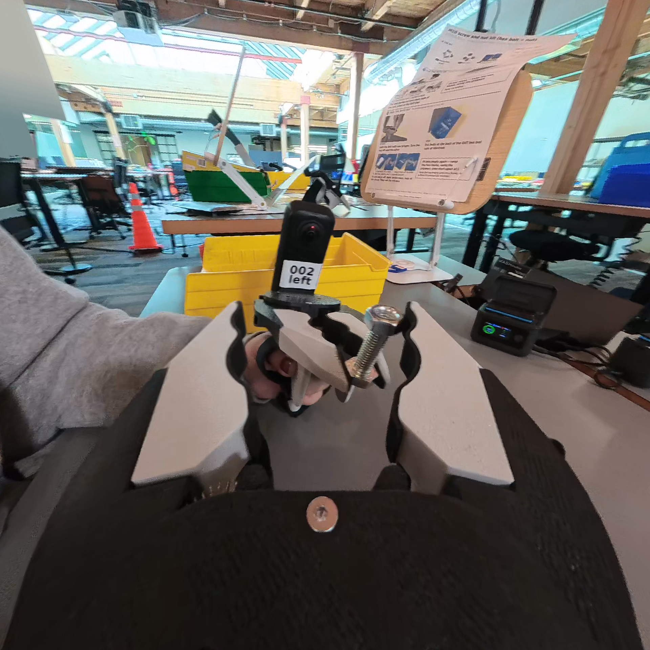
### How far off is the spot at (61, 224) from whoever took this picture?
Roughly 3.919 meters.

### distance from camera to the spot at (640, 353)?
Roughly 0.320 meters.

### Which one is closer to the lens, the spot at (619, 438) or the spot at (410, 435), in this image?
The spot at (410, 435).

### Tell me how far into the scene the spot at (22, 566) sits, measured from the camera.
Roughly 0.170 meters.

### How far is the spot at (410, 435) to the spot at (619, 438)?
Roughly 0.336 meters.

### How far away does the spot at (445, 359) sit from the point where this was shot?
Roughly 0.093 meters.

